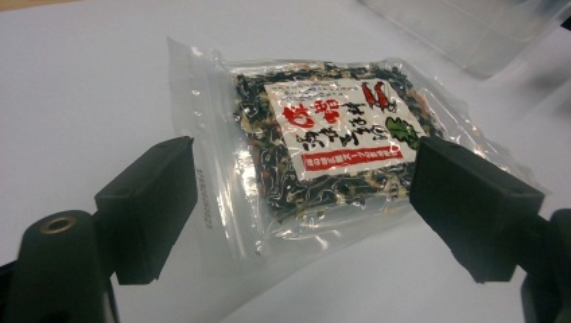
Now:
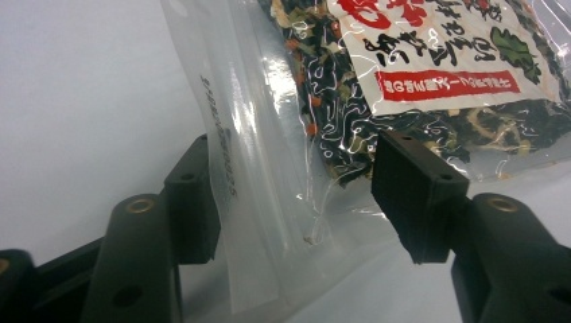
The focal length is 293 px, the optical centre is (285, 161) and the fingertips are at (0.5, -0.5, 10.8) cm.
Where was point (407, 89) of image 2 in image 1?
[322, 163]
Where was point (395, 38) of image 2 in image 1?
[316, 132]
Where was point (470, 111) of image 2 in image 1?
[366, 172]
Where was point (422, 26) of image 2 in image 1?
[336, 122]
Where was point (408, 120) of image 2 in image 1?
[321, 181]
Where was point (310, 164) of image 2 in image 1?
[260, 211]
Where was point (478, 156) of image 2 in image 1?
[371, 200]
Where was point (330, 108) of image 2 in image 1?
[273, 178]
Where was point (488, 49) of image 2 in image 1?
[382, 132]
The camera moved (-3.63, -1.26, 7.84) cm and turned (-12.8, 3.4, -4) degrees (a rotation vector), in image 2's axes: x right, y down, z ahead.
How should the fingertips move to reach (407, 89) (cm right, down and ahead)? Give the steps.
Same point in image 1: (322, 163)
Lens distortion: small
With the camera's turn undone = (322, 163) rotated by (12.8, -3.4, 4) degrees = (307, 99)
Shift in x = 307 - 407 = -100 px
Pixels from centre = 307 - 285 = 22 px
Depth = (focal length * move right - pixels from centre * move ahead) / shift = (293 * (-3.63) - 22 * 7.84) / (-100) = (-1063.59 - 172.48) / (-100) = -1236.07 / (-100) = 12.4 cm
Right of the camera = (x - centre x) * depth / focal length = (407 - 285) * 12.4 / 293 = 5.2 cm
Down from the camera = (y - centre y) * depth / focal length = (89 - 161) * 12.4 / 293 = -3.0 cm
From the fingertips = (right, down, depth) - fingertips = (5.2, -3.0, 12.4) - (0.5, -0.5, 10.8) = (4.7, -2.5, 1.6) cm
Would the fingertips close on that exact spot? no
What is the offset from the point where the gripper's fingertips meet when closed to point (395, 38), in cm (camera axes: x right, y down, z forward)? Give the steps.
Same point in image 1: (316, 132)
Lens distortion: small
With the camera's turn undone = (316, 132) rotated by (12.8, -3.4, 4) degrees = (304, 65)
Shift in x = 304 - 395 = -91 px
Pixels from centre = 304 - 285 = 19 px
Depth = (focal length * move right - pixels from centre * move ahead) / shift = (293 * (-3.63) - 19 * 7.84) / (-91) = (-1063.59 - 148.96) / (-91) = -1212.55 / (-91) = 13.3 cm
Right of the camera = (x - centre x) * depth / focal length = (395 - 285) * 13.3 / 293 = 5.0 cm
Down from the camera = (y - centre y) * depth / focal length = (38 - 161) * 13.3 / 293 = -5.6 cm
From the fingertips = (right, down, depth) - fingertips = (5.0, -5.6, 13.3) - (0.5, -0.5, 10.8) = (4.5, -5.1, 2.5) cm
Would the fingertips close on that exact spot? no
